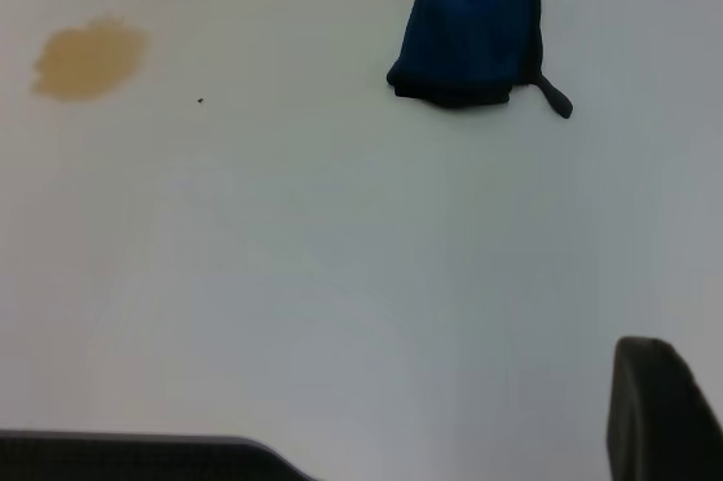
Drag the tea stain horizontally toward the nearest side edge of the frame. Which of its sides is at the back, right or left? Right.
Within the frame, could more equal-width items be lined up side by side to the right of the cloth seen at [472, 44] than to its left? No.
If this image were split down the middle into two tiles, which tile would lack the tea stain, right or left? Right.
